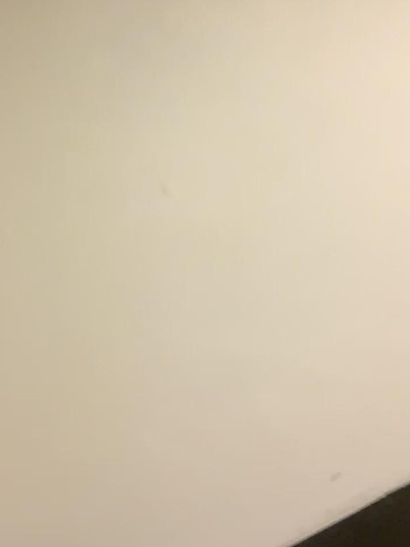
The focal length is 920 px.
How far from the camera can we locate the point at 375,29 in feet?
5.28

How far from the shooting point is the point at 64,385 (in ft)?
5.11

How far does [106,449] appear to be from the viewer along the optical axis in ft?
5.53

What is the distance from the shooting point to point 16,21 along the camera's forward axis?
1.22m

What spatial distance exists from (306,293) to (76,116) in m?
0.66

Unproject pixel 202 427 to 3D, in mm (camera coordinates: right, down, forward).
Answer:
(-5, 294, 1807)

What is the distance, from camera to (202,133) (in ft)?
4.90

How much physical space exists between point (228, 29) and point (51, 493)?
2.79ft

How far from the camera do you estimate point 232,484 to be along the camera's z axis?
6.34ft

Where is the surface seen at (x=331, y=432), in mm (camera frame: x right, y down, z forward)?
(276, 343, 2051)

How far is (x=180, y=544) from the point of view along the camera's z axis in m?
1.92

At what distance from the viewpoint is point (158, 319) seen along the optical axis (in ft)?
5.31

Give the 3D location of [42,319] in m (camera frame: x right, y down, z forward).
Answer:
(-0.26, 0.07, 1.47)

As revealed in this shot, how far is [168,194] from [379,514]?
1.03 meters

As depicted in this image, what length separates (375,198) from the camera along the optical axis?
180 cm
